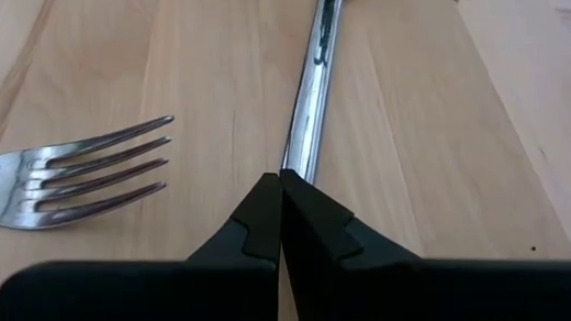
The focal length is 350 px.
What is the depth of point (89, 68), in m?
0.128
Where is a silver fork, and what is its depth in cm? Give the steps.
Location: (2, 187)
Edges: (31, 149), (46, 228)
Size in the image = √((46 - 31)² + (228 - 149)²) = 80 px
Actual size ≈ 2.5 cm
Depth = focal length × actual size / size in the image = 350 × 2.5 / 80 = 10.9 cm
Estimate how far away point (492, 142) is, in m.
0.112
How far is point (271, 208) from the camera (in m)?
0.079
